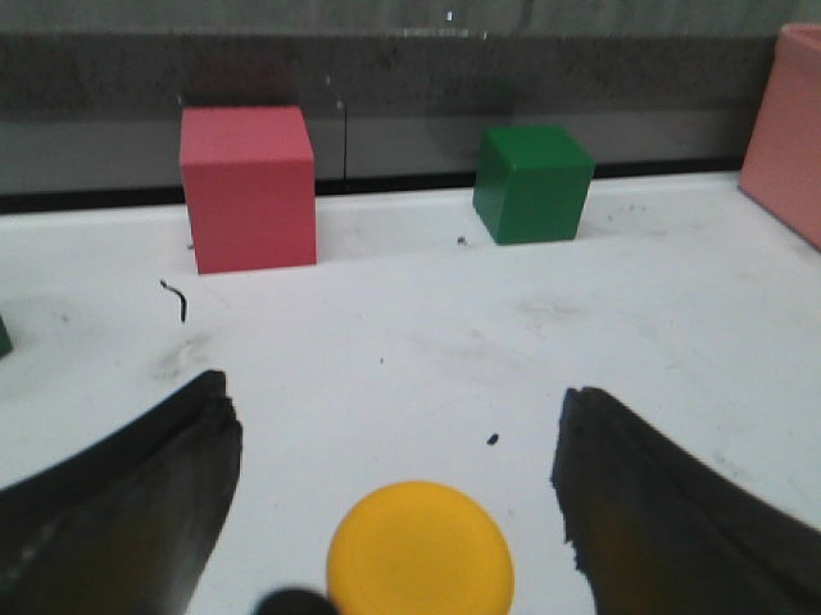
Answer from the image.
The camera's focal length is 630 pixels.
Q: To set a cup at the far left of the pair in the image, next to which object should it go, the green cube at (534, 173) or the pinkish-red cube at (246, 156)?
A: the pinkish-red cube
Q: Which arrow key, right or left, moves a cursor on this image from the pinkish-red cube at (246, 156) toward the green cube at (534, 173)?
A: right
